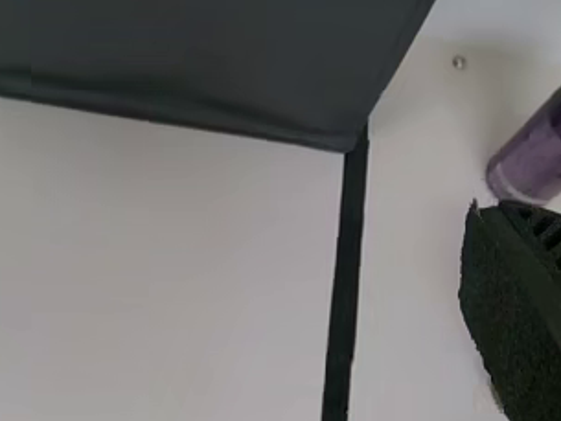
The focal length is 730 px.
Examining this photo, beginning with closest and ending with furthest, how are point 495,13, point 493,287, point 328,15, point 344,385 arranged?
point 493,287
point 328,15
point 344,385
point 495,13

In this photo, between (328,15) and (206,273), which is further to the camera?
(206,273)

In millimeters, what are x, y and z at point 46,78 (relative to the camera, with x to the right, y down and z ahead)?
(-169, -96, 517)

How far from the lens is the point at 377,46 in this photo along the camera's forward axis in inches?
17.49

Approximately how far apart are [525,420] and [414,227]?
0.469 meters

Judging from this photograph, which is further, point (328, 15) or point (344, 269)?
point (344, 269)

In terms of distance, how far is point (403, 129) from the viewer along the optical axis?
1.933 ft

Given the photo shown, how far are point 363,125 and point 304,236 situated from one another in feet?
0.306

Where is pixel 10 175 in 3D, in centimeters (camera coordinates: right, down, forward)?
(-19.2, -2.5, 51.0)

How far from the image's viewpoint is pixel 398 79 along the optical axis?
60.9cm

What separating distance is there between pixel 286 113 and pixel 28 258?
208 mm

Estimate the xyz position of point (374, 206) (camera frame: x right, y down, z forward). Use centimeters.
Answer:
(7.1, -0.3, 55.5)

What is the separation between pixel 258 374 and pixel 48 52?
25.9 cm

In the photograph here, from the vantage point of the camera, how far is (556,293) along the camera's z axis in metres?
0.089

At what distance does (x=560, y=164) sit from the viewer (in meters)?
0.506

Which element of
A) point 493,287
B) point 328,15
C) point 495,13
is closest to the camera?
point 493,287

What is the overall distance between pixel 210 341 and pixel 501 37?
0.363 m

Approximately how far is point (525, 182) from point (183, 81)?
10.39 inches

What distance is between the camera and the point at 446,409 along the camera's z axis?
1.647ft

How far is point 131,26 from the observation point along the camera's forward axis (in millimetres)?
447

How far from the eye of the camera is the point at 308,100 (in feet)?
1.673

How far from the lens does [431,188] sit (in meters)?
0.571

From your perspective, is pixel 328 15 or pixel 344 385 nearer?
pixel 328 15
